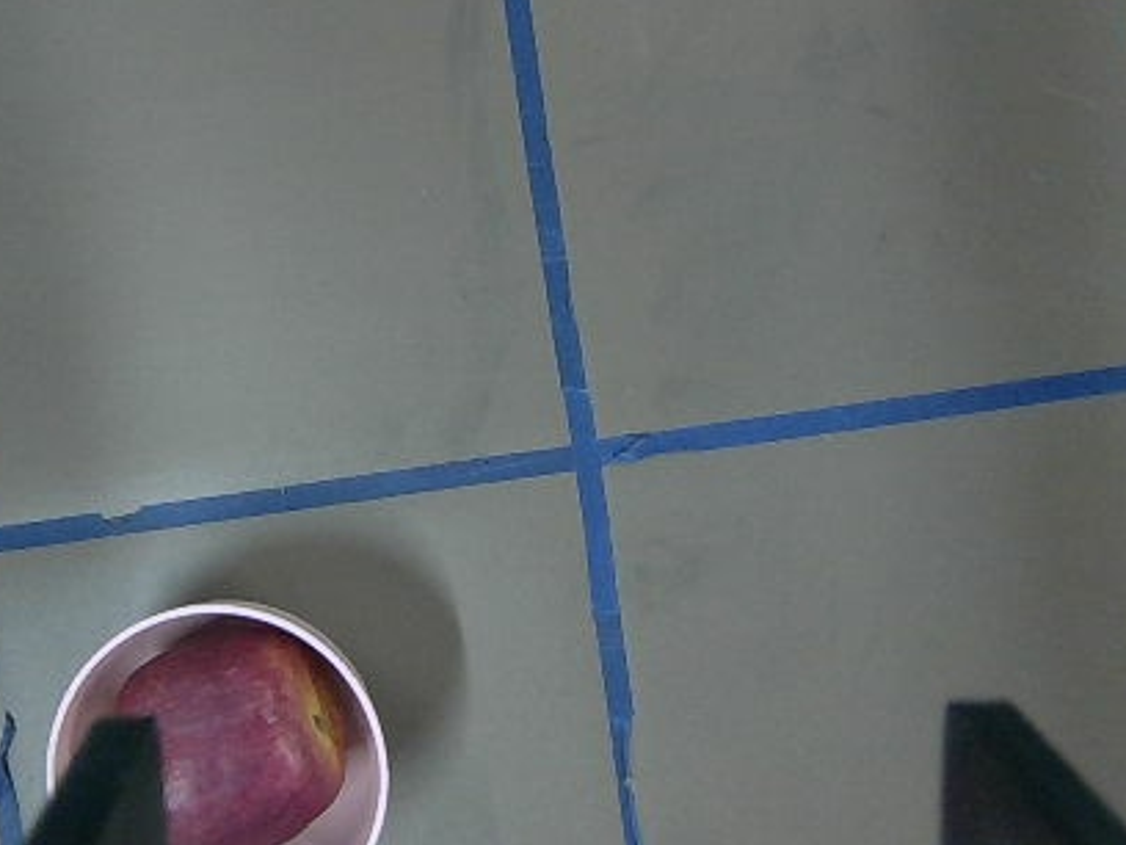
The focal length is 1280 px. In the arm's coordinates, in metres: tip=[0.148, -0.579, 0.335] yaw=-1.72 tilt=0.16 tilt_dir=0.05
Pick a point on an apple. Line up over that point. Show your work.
Apple: pixel (244, 702)
Spot straight below the gripper: (520, 473)
Error right in the image ~ -0.098 m
Error up in the image ~ -0.070 m
Image right, in the arm's axes = (cos(yaw), sin(yaw)) = (cos(-1.72), sin(-1.72)) = (-0.149, -0.989)
Image up, in the arm's axes = (-sin(yaw), cos(yaw)) = (0.989, -0.149)
Move = error right * image right + error up * image up = -0.098 * (-0.149, -0.989) + (-0.070) * (0.989, -0.149) = (-0.055, 0.107) m
Target = tip + move = (0.148, -0.579) + (-0.055, 0.107) = (0.093, -0.472) m
Distance to move = sqrt((-0.055)**2 + 0.107**2) = 0.120 m
Lined up before moving (within 0.02 m)? 0.120 >= 0.02, so no
